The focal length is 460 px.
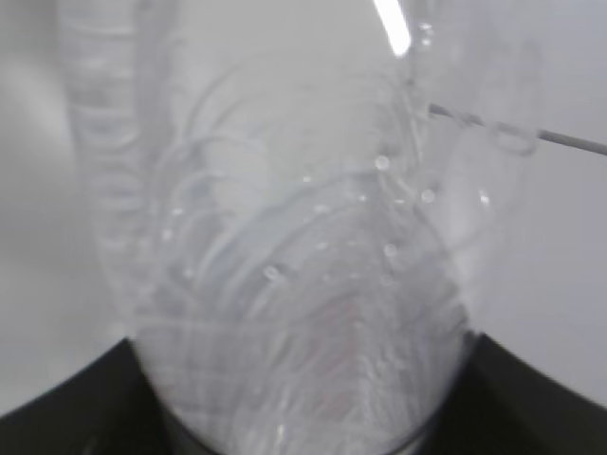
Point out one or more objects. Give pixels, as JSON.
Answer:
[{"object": "bottle", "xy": [303, 285]}]

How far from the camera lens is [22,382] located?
0.684 ft

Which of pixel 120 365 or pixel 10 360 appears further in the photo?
pixel 10 360

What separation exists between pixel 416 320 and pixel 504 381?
2.5 centimetres

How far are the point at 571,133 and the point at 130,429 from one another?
0.35m

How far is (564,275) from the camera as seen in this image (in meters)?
0.30

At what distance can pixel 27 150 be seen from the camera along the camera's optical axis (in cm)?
18.7

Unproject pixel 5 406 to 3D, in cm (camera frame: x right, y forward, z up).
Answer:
(-13.1, 20.4, -8.6)

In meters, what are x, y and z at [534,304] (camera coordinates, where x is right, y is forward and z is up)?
(0.148, 0.303, -0.061)

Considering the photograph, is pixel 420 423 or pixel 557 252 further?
pixel 557 252

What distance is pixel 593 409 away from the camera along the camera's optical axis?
0.07 metres

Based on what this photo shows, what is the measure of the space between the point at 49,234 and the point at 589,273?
0.31 metres

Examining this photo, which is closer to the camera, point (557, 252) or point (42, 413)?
point (42, 413)

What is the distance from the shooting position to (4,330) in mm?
194

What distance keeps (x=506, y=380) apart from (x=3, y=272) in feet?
0.62

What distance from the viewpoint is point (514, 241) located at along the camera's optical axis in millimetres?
318

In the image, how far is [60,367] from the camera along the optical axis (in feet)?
0.73

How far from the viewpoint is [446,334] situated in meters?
0.09
